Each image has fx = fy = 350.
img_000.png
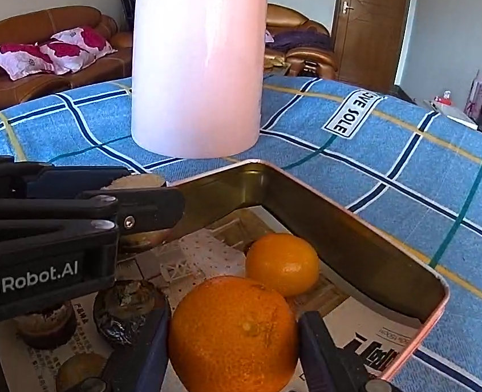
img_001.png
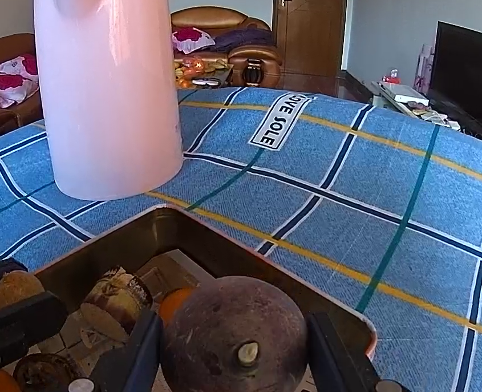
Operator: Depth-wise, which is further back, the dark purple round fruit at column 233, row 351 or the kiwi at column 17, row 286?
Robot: kiwi
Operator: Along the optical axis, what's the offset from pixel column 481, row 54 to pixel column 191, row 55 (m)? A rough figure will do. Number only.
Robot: 1.72
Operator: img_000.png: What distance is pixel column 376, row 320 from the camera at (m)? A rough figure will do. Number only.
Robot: 0.18
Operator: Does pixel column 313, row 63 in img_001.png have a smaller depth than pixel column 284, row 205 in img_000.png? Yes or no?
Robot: no
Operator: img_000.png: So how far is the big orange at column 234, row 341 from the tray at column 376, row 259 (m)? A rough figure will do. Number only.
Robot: 0.11
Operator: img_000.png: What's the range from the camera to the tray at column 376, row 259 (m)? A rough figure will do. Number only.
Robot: 0.18
